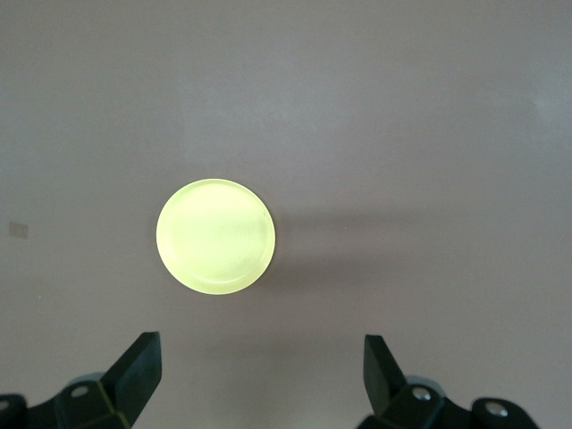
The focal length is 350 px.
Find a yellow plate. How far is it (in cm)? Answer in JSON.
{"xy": [215, 227], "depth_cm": 55.0}
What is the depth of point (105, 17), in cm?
51.0
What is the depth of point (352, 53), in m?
0.520
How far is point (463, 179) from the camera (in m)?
0.548
